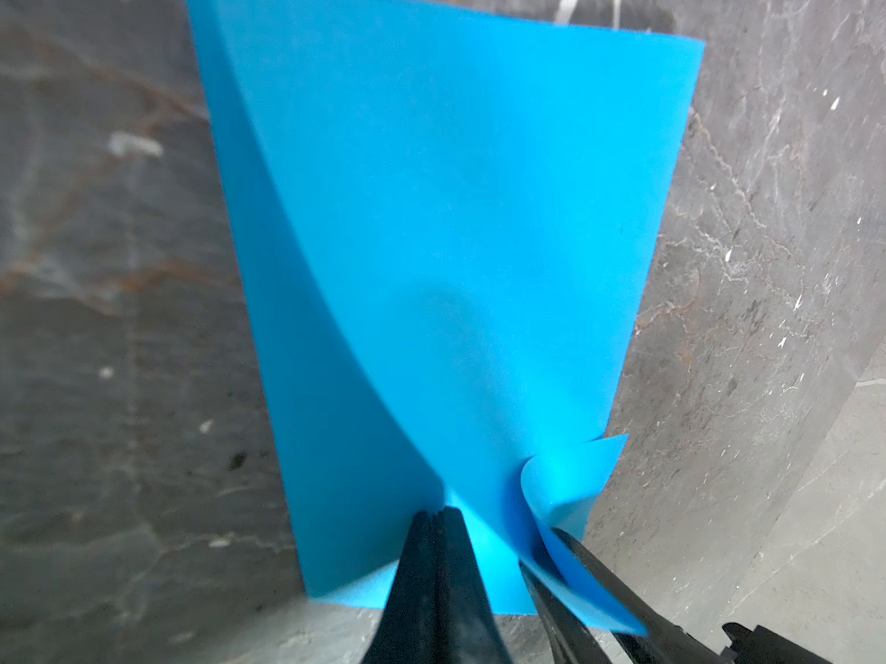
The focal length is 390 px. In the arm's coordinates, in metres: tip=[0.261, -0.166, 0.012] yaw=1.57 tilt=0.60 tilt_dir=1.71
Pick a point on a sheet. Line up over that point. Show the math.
Sheet: pixel (454, 258)
Where the gripper would land: (425, 527)
Gap right in the picture ≈ 0.006 m
Gap up in the picture ≈ 0.064 m
Picture right, in the arm's axes = (cos(yaw), sin(yaw)) = (cos(1.57), sin(1.57)) = (0.001, 1.000)
Picture up, in the arm's axes = (-sin(yaw), cos(yaw)) = (-1.000, 0.001)
Move = gap right · picture right + gap up · picture up = 0.006 · (0.001, 1.000) + 0.064 · (-1.000, 0.001) = (-0.064, 0.006) m
Goal = tip + move = (0.261, -0.166) + (-0.064, 0.006) = (0.197, -0.160) m
Length of the move = √((-0.064)² + 0.006²) = 0.064 m
Lined up before moving (within 0.02 m)? 0.064 ≥ 0.02, so no
